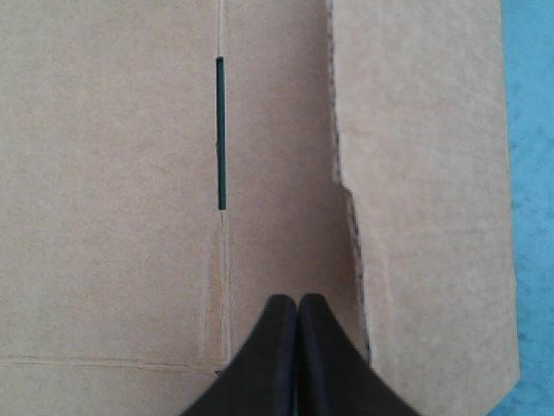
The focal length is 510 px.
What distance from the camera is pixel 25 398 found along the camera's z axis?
21.2 centimetres

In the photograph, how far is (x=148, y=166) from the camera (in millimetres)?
205

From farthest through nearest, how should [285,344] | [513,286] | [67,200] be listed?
[67,200], [513,286], [285,344]

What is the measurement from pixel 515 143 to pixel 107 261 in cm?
16.1

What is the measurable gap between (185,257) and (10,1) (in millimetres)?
134

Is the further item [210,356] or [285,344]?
[210,356]

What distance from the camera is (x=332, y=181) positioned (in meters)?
0.189

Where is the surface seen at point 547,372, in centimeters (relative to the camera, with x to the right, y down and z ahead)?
(9.1, 5.5, 17.2)

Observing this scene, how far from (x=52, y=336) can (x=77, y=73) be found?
4.26 inches

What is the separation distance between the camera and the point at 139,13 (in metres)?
0.208

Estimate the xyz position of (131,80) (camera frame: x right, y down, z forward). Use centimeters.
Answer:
(-5.9, -5.2, 20.8)

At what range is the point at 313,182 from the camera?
0.191m

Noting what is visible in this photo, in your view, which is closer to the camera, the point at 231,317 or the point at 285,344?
the point at 285,344

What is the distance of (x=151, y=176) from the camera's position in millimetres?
205

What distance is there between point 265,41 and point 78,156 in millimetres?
90

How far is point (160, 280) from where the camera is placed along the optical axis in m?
0.202

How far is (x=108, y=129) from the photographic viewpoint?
209 mm

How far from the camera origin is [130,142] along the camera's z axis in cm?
20.7

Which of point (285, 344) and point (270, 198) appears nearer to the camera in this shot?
point (285, 344)

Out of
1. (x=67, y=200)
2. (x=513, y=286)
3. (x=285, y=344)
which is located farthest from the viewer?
(x=67, y=200)

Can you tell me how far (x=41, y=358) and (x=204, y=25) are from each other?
0.150 m

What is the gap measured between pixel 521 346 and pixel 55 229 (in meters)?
0.183

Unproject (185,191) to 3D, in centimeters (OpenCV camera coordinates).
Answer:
(-3.6, -0.7, 20.1)
